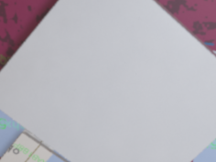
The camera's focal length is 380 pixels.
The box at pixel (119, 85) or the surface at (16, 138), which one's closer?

The box at pixel (119, 85)

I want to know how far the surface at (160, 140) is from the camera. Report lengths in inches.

14.4 inches

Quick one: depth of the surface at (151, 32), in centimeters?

32.9 centimeters

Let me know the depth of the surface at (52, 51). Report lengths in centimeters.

34.3 centimeters

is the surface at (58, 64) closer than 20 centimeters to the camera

No

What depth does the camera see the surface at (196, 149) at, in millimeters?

365 millimeters

